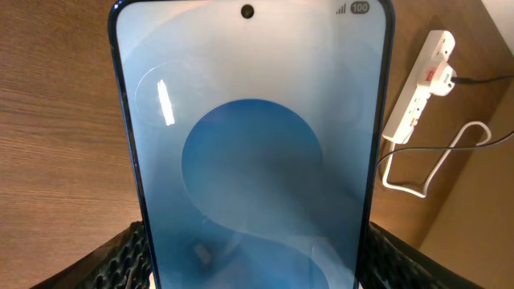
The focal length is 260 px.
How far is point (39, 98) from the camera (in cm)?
22.4
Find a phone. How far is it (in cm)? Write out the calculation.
Pixel: (252, 75)
Edges: (129, 144), (377, 144)
Size in the image = 377 − 129 = 248 px
Actual size ≈ 7.2 cm
Distance from the camera = focal length × actual size ÷ size in the image = 260 × 7.2 ÷ 248 = 7.5 cm
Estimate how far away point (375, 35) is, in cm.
6.6
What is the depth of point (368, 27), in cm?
6.6
